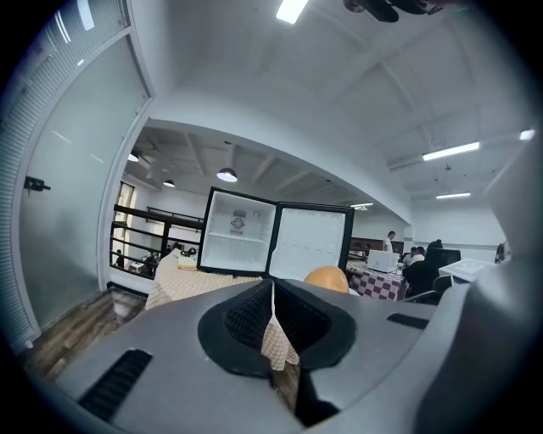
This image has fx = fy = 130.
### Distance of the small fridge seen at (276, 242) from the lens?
0.719 metres

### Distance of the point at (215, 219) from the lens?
0.856 metres

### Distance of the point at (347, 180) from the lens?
2.217 metres

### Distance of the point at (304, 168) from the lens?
2.035 metres

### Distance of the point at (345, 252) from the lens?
0.537 metres

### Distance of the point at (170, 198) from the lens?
4.589 metres

